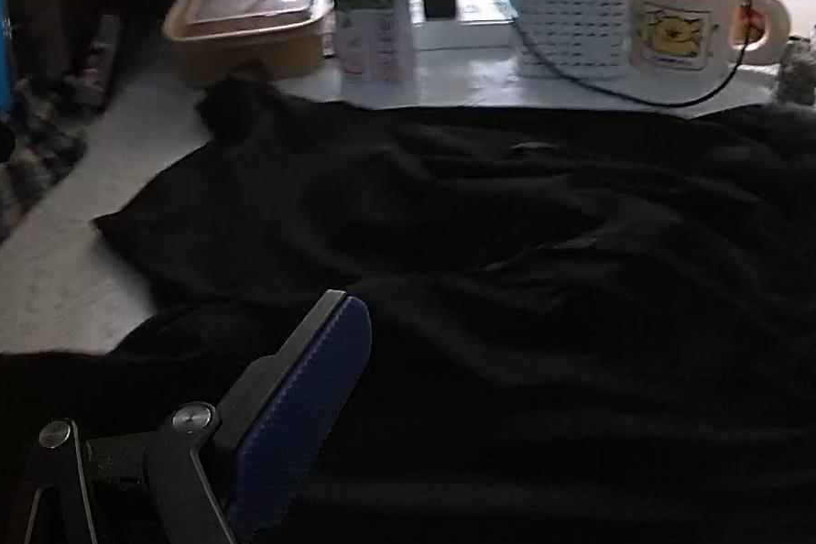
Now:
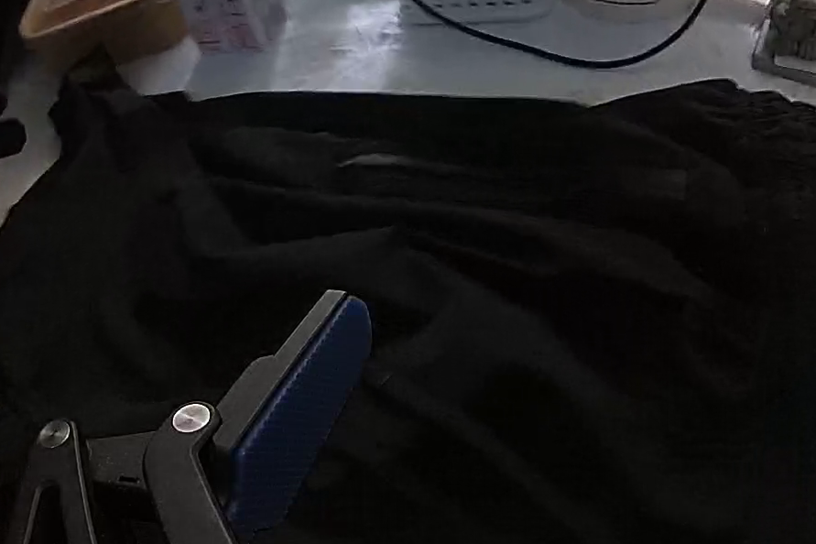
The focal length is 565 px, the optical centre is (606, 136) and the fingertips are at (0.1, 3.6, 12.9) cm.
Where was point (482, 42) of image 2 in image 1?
[583, 89]
